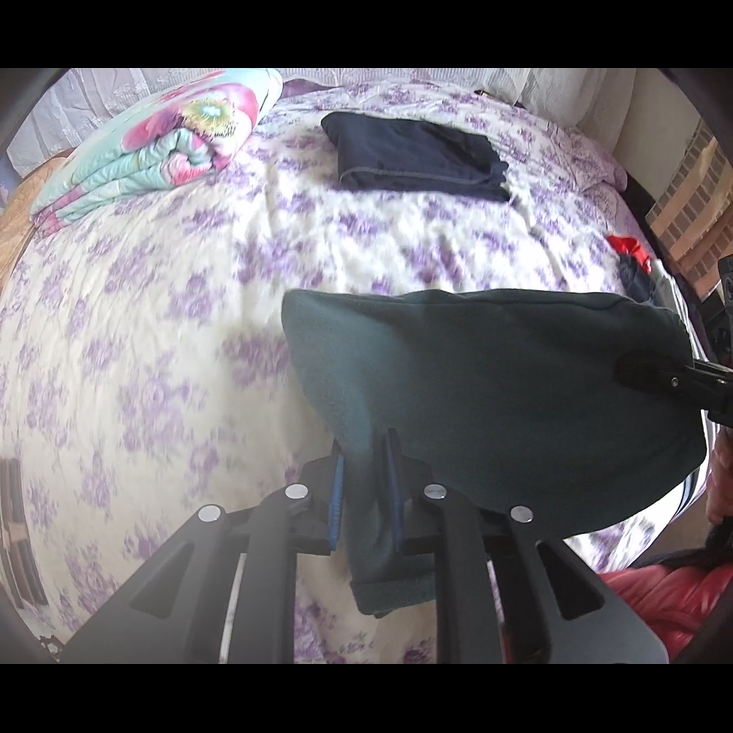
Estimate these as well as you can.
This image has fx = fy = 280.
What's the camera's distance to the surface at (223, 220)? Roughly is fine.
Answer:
Estimated at 9 in.
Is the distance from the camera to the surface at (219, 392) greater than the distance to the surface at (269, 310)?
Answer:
no
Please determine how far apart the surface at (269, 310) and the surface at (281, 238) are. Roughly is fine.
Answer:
About 3 in.
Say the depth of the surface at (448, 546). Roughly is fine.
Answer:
It's about 2 in away.
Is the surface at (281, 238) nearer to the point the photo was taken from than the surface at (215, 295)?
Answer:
no
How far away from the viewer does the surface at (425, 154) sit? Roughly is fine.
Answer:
The depth is 12 in.
